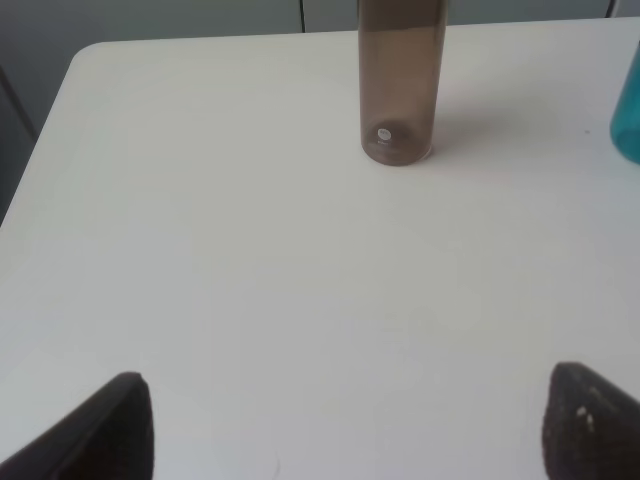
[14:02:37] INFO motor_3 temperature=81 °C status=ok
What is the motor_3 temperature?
81 °C
Depth to pixel x=215, y=357, please.
39.3 cm.
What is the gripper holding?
nothing
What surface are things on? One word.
table
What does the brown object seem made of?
translucent plastic or glass
